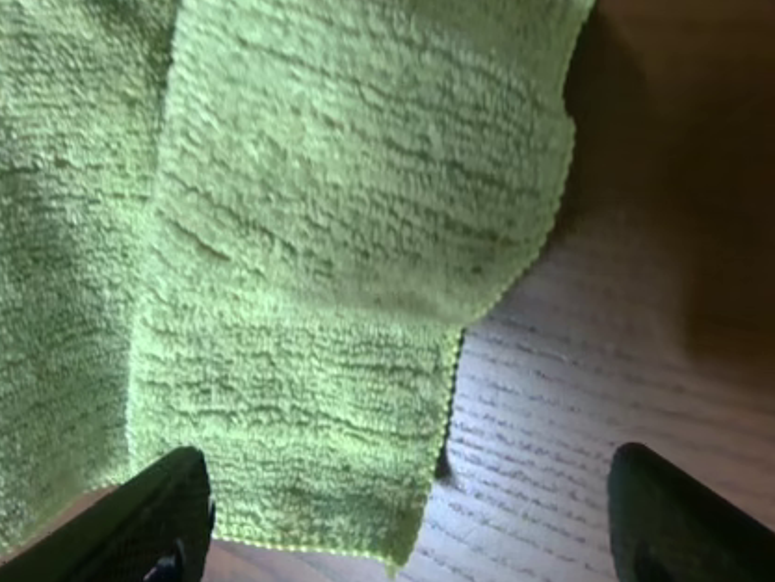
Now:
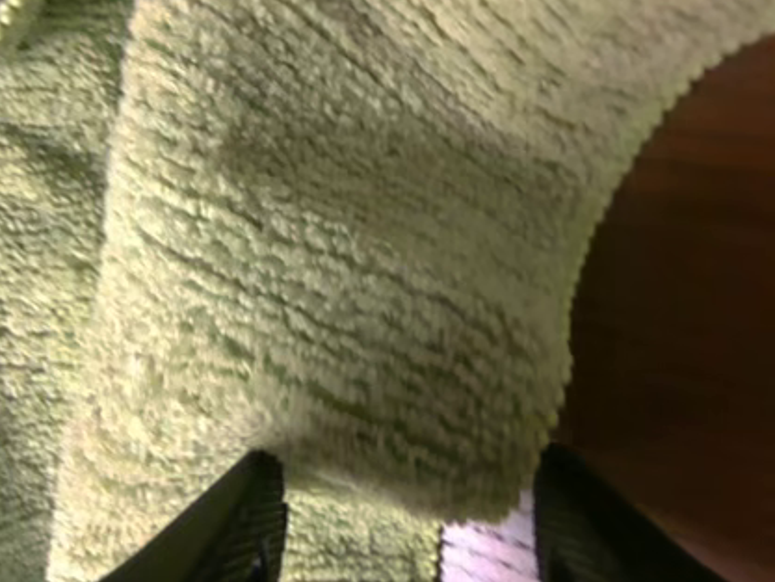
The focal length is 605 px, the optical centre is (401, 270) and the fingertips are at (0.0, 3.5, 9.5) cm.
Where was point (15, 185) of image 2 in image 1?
[75, 25]
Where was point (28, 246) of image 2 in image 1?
[87, 82]
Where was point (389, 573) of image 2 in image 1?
[418, 361]
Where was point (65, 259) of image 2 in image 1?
[119, 95]
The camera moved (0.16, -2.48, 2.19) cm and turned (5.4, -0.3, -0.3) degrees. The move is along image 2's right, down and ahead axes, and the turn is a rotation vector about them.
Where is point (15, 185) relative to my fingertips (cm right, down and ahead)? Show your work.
In image 1: (75, 25)
Lens distortion: small
With the camera's turn undone = (75, 25) rotated by (-5.4, 0.3, 0.3) degrees = (91, 88)
Shift in y = 88 − 185 = -97 px
Pixels from centre = 88 − 270 = -182 px
Depth = (focal length × move down − pixels from centre × move ahead) / shift = (605 × (-2.48) − (-182) × 2.19) / (-97) = (-1500.4 − (-398.58)) / (-97) = -1101.82 / (-97) = 11.4 cm
Right of the camera = (x − centre x) × depth / focal length = (15 − 401) × 11.4 / 605 = -7.3 cm
Down from the camera = (y − centre y) × depth / focal length = (185 − 270) × 11.4 / 605 = -1.6 cm
Offset = (right, down, depth) − fingertips = (-7.3, -1.6, 11.4) − (0.0, 3.5, 9.5) = (-7.3, -5.1, 1.9) cm
Is that point where the fingertips would close? no
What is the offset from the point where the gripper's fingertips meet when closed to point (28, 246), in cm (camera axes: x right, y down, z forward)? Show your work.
In image 1: (87, 82)
Lens distortion: small
With the camera's turn undone = (87, 82) rotated by (-5.4, 0.3, 0.3) degrees = (99, 142)
Shift in y = 142 − 246 = -104 px
Pixels from centre = 142 − 270 = -128 px
Depth = (focal length × move down − pixels from centre × move ahead) / shift = (605 × (-2.48) − (-128) × 2.19) / (-104) = (-1500.4 − (-280.32)) / (-104) = -1220.08 / (-104) = 11.7 cm
Right of the camera = (x − centre x) × depth / focal length = (28 − 401) × 11.7 / 605 = -7.2 cm
Down from the camera = (y − centre y) × depth / focal length = (246 − 270) × 11.7 / 605 = -0.5 cm
Offset = (right, down, depth) − fingertips = (-7.2, -0.5, 11.7) − (0.0, 3.5, 9.5) = (-7.2, -4.0, 2.2) cm
Is that point where the fingertips would close? no
